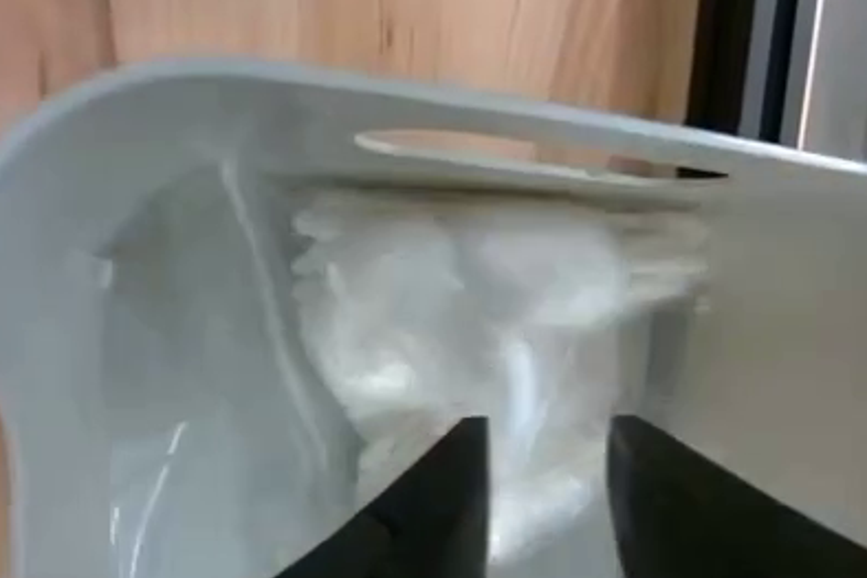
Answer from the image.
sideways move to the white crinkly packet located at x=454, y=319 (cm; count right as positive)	-1.8
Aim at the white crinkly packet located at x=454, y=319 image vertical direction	up
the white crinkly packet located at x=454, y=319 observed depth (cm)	12.7
